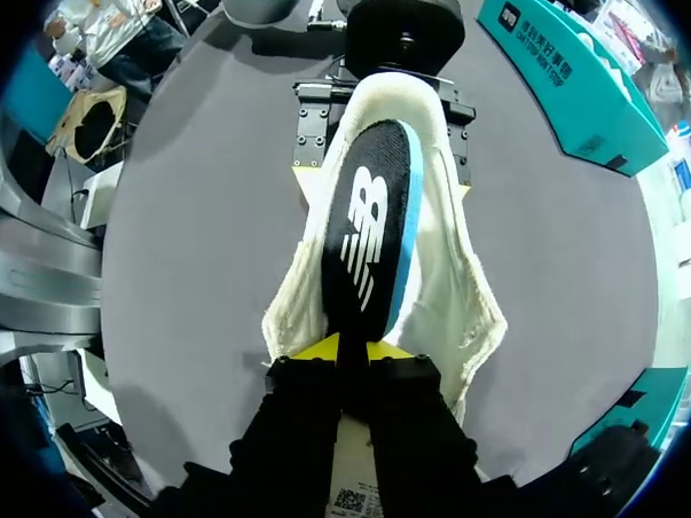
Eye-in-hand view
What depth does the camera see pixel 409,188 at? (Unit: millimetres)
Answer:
76mm
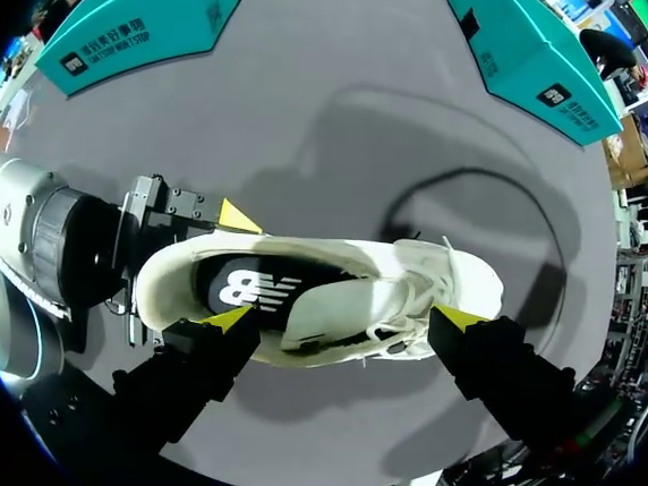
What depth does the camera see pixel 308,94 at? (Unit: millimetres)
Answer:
223mm
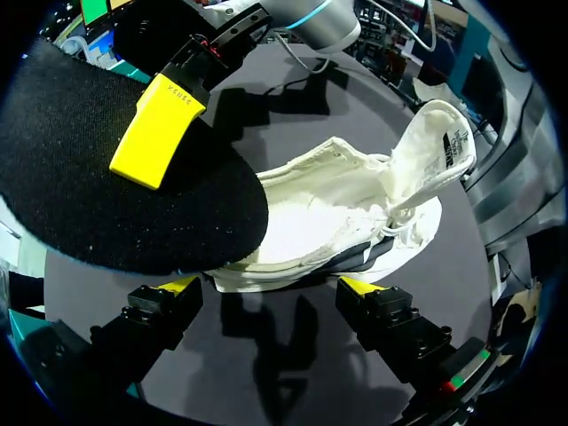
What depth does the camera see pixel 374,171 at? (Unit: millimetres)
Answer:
131mm
